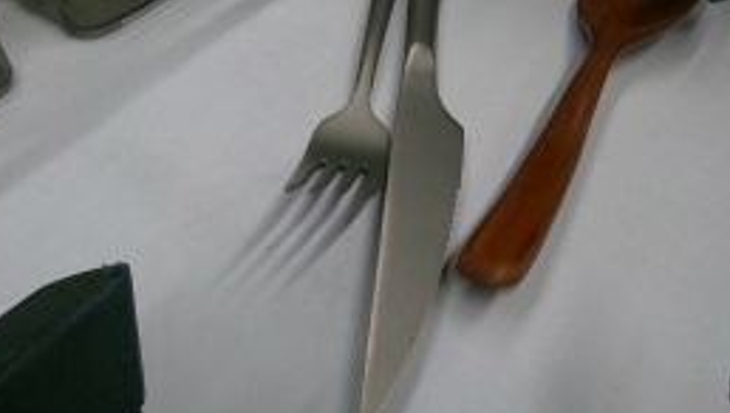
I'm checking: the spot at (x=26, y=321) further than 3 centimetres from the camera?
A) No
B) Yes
B

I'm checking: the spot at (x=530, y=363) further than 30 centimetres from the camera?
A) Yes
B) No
B

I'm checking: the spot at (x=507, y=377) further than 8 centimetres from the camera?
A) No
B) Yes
B

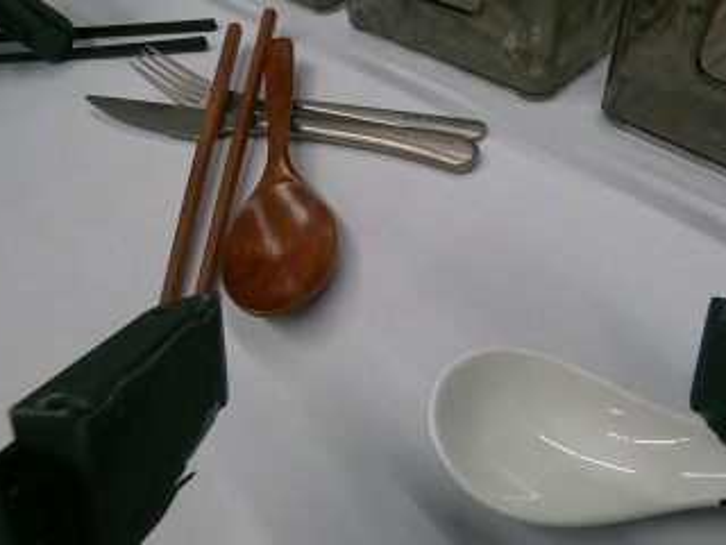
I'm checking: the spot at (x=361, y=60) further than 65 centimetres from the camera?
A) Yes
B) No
B

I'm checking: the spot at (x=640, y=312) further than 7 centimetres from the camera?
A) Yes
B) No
A

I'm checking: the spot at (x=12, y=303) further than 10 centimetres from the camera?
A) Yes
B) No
A

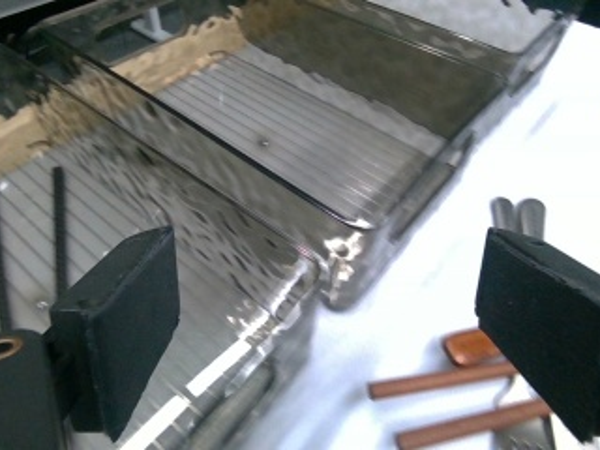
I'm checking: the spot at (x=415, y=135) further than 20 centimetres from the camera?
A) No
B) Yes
B

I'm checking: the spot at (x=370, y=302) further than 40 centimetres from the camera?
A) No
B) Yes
A

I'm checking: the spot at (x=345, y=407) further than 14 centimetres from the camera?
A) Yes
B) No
A

